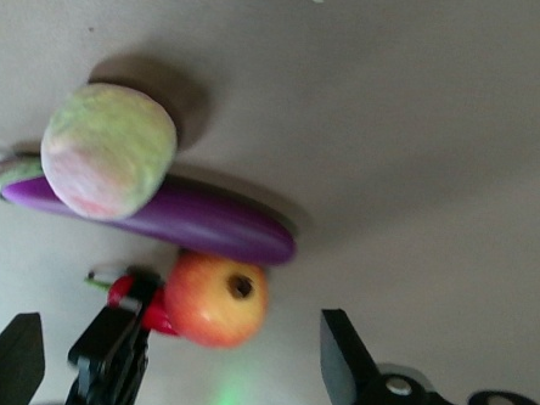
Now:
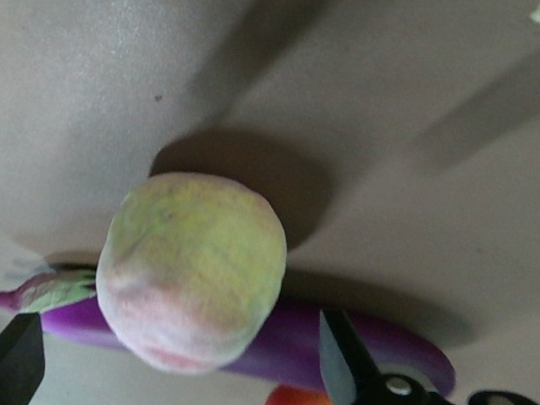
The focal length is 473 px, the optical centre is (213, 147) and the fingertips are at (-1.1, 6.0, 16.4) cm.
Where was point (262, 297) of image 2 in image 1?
[146, 166]
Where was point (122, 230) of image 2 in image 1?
[59, 117]
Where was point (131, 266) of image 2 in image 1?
[62, 139]
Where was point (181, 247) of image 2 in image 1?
[95, 129]
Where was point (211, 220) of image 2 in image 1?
[118, 115]
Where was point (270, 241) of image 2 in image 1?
[158, 132]
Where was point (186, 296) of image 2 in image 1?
[95, 160]
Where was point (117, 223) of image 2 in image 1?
[57, 113]
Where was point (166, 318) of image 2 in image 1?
[81, 173]
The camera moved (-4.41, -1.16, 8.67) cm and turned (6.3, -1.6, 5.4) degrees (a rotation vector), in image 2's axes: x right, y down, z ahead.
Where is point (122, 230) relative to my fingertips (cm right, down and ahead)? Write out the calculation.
In image 1: (59, 117)
Lens distortion: small
Without the rotation = (59, 117) rotated by (-6.3, 1.6, -5.4) degrees = (74, 183)
Disparity in x = 74 - 122 = -48 px
Pixels from centre = 74 - 213 = -139 px
Depth = (focal length * move right - pixels from centre * move ahead) / disparity = (473 * (-4.41) - (-139) * 8.67) / (-48) = (-2085.93 - (-1205.13)) / (-48) = -880.8 / (-48) = 18.3 cm
Right of the camera = (x - centre x) * depth / focal length = (122 - 213) * 18.3 / 473 = -3.5 cm
Down from the camera = (y - centre y) * depth / focal length = (230 - 147) * 18.3 / 473 = 3.2 cm
From the fingertips = (right, down, depth) - fingertips = (-3.5, 3.2, 18.3) - (-1.1, 6.0, 16.4) = (-2.4, -2.8, 1.9) cm
Between the fingers? no
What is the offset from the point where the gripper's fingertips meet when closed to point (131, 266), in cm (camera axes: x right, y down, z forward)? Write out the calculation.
In image 1: (62, 139)
Lens distortion: small
Without the rotation = (62, 139) rotated by (-6.3, 1.6, -5.4) degrees = (78, 205)
Disparity in y = 205 - 266 = -61 px
Pixels from centre = 205 - 147 = 58 px
Depth = (focal length * move down - pixels from centre * move ahead) / disparity = (473 * (-1.16) - 58 * 8.67) / (-61) = (-548.68 - 502.86) / (-61) = -1051.54 / (-61) = 17.2 cm
Right of the camera = (x - centre x) * depth / focal length = (131 - 213) * 17.2 / 473 = -3.0 cm
Down from the camera = (y - centre y) * depth / focal length = (266 - 147) * 17.2 / 473 = 4.3 cm
From the fingertips = (right, down, depth) - fingertips = (-3.0, 4.3, 17.2) - (-1.1, 6.0, 16.4) = (-1.9, -1.7, 0.8) cm
Between the fingers? maybe
